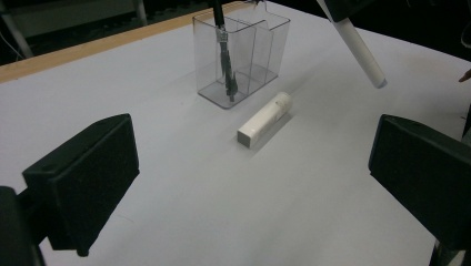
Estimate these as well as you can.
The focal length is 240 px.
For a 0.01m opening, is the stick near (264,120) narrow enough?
no

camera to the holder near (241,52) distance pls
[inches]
Maybe 10.7in.

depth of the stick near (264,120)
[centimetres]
Depth: 27.2cm.

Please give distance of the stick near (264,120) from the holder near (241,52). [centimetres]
Looks like 8.1cm.

